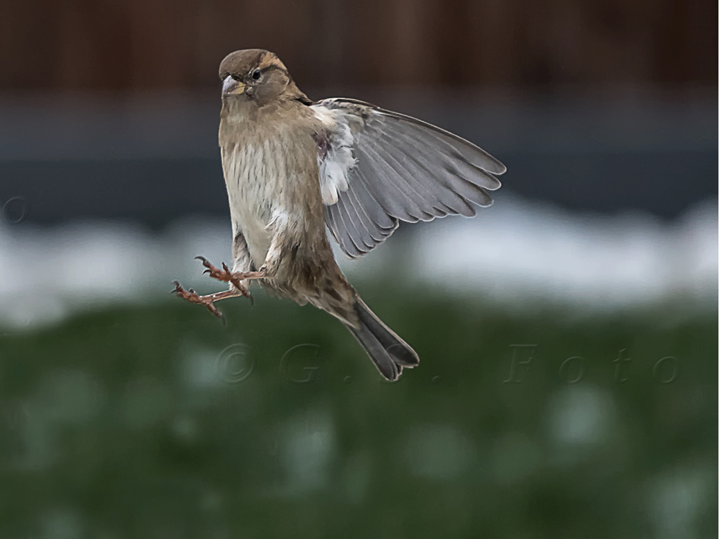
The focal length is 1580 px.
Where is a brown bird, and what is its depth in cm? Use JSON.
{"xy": [329, 192], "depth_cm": 65.6}
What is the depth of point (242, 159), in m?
0.617
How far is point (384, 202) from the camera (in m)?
0.628
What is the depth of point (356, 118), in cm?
64.7
